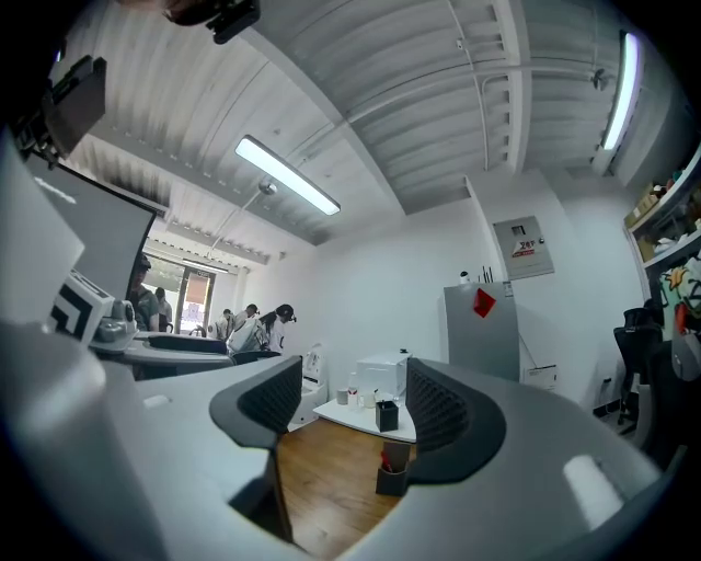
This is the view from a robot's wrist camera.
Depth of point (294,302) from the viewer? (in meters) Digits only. 2.783
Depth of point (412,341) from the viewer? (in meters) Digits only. 1.588
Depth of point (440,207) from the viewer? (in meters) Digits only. 1.761
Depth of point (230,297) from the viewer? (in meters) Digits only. 4.108
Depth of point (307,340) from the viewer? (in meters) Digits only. 2.403
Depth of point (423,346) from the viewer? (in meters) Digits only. 1.514
